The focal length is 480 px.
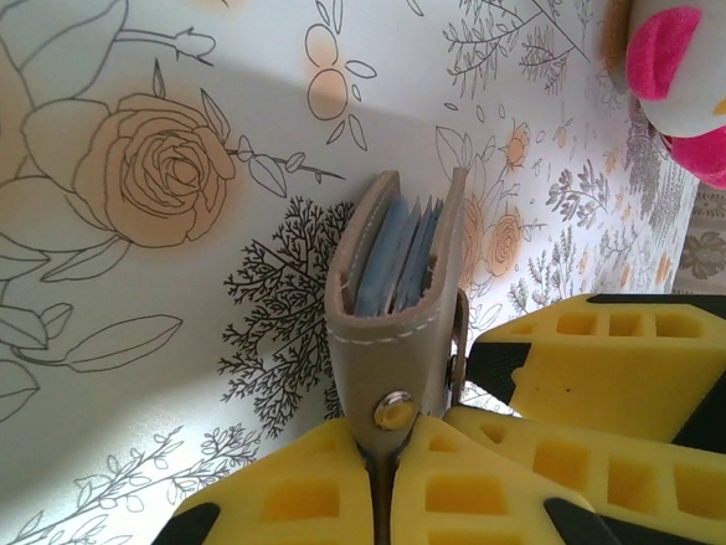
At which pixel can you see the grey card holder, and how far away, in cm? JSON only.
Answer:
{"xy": [392, 330], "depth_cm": 6.7}

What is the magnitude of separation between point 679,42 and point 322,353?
21.3 cm

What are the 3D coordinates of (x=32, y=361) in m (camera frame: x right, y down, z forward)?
(-0.052, 0.014, 0.076)

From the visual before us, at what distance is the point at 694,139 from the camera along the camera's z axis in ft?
0.92

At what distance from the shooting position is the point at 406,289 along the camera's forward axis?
0.09m

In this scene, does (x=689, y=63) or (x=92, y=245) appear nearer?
(x=92, y=245)

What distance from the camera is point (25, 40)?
6.6 centimetres

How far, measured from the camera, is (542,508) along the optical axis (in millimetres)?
60

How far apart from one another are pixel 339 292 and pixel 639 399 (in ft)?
0.30

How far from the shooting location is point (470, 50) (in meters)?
0.15

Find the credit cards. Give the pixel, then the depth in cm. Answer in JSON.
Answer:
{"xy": [390, 255], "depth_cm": 9.5}

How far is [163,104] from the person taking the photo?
82mm

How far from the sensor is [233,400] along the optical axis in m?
0.11

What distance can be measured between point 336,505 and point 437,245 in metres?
0.05

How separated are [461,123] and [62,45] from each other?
0.371 ft

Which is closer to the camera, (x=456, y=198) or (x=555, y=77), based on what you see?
(x=456, y=198)

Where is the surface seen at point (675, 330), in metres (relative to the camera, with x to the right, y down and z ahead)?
(0.082, 0.015, 0.124)

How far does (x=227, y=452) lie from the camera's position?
0.362 feet

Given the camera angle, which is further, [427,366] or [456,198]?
[456,198]
